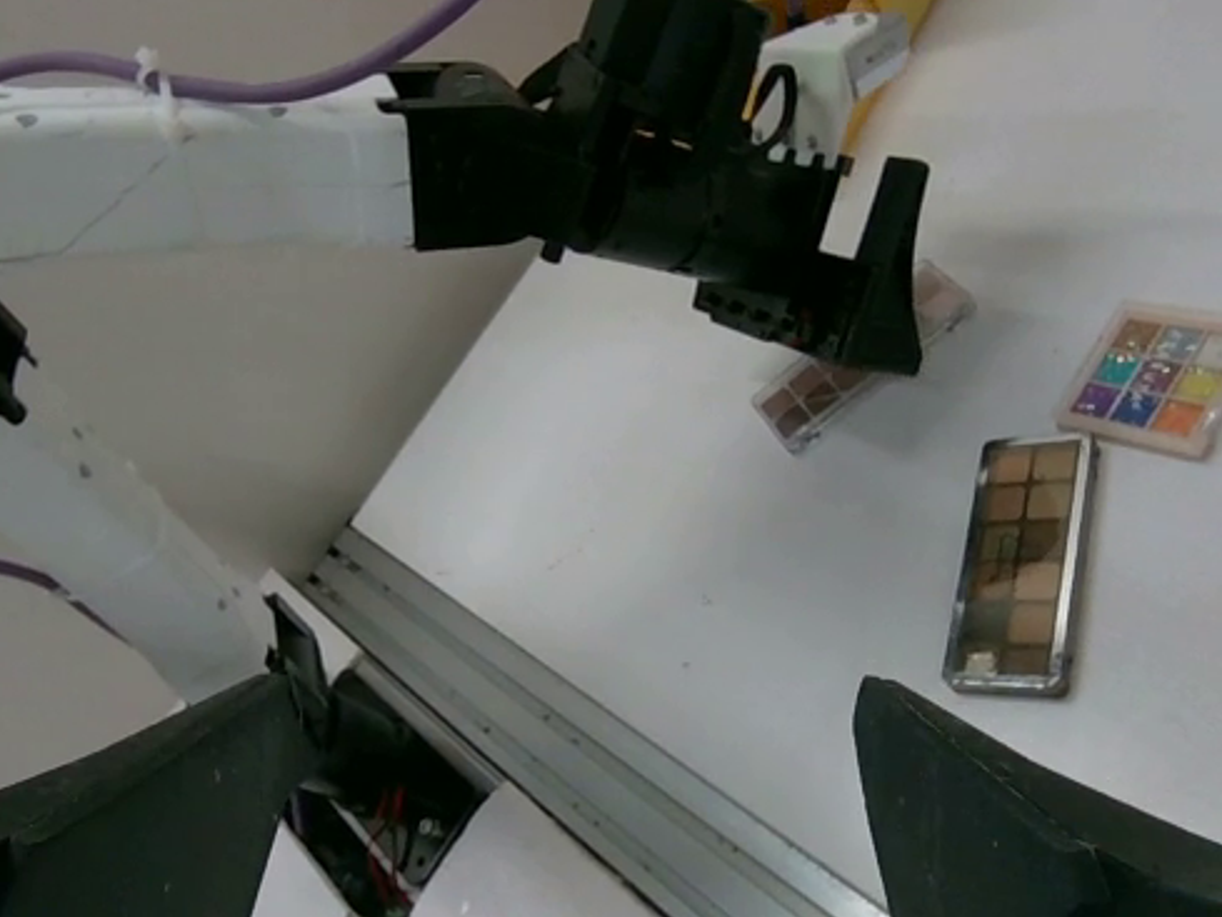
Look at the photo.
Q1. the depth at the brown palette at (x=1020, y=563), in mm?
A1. about 447 millimetres

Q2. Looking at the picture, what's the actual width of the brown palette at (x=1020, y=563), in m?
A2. about 0.05 metres

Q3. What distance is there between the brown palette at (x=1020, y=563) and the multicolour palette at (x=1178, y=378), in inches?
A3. about 4 inches

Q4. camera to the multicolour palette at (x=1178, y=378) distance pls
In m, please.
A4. about 0.44 metres

